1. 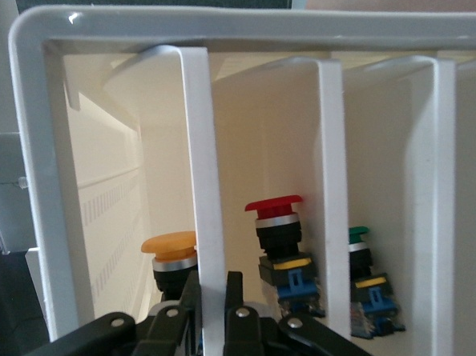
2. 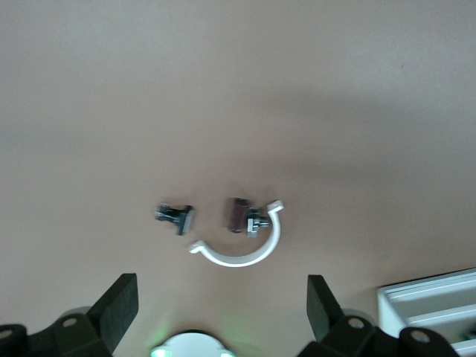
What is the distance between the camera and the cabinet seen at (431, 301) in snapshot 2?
The cabinet seen at (431, 301) in snapshot 2 appears at a camera distance of 24.6 inches.

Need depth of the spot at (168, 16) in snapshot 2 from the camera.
The camera depth at the spot at (168, 16) in snapshot 2 is 16.8 inches.

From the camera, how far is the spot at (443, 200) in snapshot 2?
The distance from the camera to the spot at (443, 200) in snapshot 2 is 22.4 inches.

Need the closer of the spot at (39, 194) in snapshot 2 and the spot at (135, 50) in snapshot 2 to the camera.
Comparing the spot at (39, 194) in snapshot 2 and the spot at (135, 50) in snapshot 2, the smaller distance from the camera belongs to the spot at (135, 50) in snapshot 2.

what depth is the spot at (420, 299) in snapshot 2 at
The distance from the camera to the spot at (420, 299) in snapshot 2 is 24.7 inches.

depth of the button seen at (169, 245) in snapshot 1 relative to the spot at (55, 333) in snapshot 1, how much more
The depth gap between the spot at (55, 333) in snapshot 1 and the farther button seen at (169, 245) in snapshot 1 is 2.6 inches.

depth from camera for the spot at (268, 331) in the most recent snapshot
Relative to the camera, the spot at (268, 331) in the most recent snapshot sits at a depth of 27.0 inches.

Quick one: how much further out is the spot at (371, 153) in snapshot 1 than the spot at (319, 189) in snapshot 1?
Subtracting the depth of the spot at (319, 189) in snapshot 1 from that of the spot at (371, 153) in snapshot 1 gives 2.4 inches.

